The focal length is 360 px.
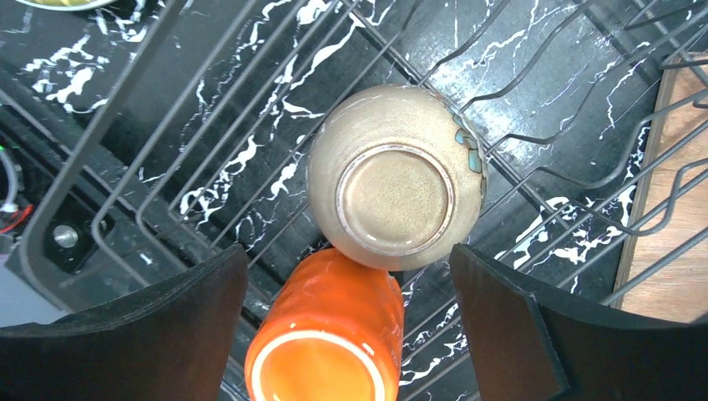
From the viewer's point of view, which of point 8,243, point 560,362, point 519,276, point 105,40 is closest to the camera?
point 560,362

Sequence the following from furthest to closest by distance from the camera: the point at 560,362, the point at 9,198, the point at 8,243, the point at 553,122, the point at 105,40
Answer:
the point at 8,243
the point at 9,198
the point at 105,40
the point at 553,122
the point at 560,362

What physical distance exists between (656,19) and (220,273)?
284 mm

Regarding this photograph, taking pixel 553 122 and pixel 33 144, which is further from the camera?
pixel 33 144

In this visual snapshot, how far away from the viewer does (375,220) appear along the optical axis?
0.18 m

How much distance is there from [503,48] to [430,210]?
5.18 inches

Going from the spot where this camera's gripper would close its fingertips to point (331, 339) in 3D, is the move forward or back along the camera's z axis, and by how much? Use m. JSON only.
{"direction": "forward", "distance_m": 0.027}

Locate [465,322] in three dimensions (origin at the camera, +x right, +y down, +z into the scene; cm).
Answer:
(4.0, 4.3, 13.1)

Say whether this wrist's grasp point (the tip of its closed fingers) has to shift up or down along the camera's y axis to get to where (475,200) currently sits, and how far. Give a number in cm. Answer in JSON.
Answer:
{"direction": "up", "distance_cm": 2.1}

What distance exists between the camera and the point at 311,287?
0.20 metres

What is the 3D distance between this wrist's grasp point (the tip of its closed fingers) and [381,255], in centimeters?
4.5

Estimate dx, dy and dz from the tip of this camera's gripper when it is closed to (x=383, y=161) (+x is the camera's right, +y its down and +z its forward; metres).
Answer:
(0.016, -0.039, 0.025)

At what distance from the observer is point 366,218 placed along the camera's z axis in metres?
0.18

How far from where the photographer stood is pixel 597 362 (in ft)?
0.20

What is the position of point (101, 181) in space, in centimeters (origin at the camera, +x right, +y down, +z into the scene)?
(-20.8, -1.8, 29.5)

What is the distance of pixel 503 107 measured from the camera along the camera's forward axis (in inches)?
9.54

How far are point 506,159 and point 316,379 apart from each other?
186mm

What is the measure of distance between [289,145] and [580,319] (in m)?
0.23

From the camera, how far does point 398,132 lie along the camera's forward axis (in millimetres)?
173

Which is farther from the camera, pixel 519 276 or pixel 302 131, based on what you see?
pixel 302 131

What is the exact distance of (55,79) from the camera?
27.6 centimetres

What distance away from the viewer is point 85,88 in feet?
0.90

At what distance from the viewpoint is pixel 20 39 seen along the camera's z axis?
0.27m

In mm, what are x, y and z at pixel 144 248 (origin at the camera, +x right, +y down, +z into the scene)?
(-180, 38, 308)

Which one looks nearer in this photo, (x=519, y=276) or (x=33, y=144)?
(x=519, y=276)

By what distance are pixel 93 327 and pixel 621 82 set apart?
0.958 feet

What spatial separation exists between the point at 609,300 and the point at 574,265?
3.2cm
